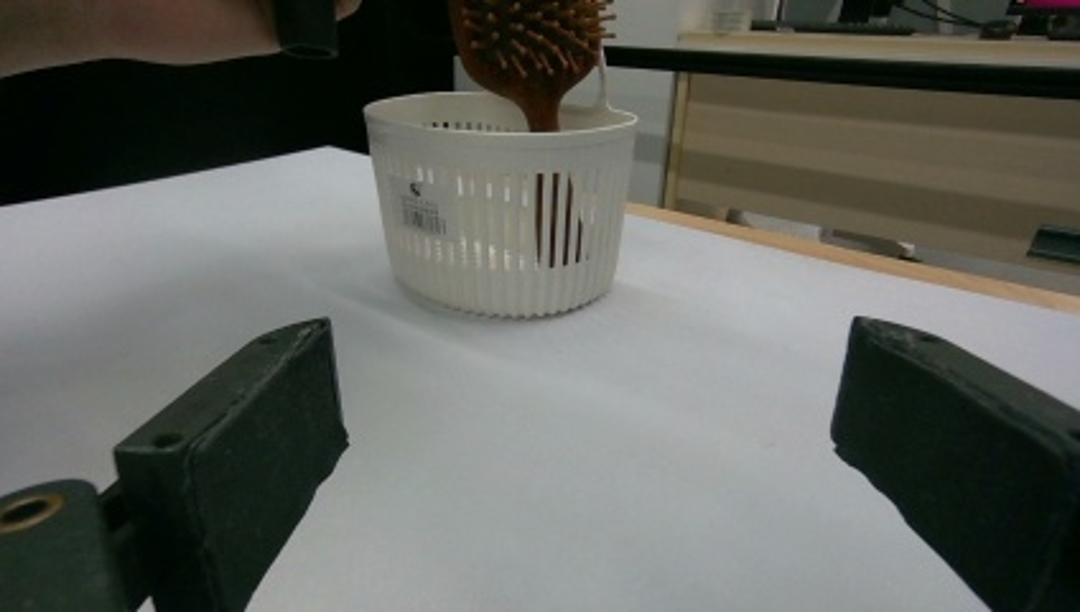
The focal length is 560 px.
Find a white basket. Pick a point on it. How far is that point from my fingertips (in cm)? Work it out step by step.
Where the fingertips would meet: at (582, 337), depth: about 11.2 cm
White basket: at (467, 172), depth: about 26.6 cm
Forward = object depth - fingertip depth = 26.6 - 11.2 = 15.4 cm
Right of the fingertips: about -4.3 cm
Down from the fingertips: about -7.0 cm
Total distance = sqrt(forward^2 + right^2 + down^2) = sqrt(15.4^2 + (-4.3)^2 + (-7.0)^2) = 17.5 cm
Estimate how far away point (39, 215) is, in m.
0.442
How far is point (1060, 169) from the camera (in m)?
1.053
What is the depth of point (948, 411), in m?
0.074
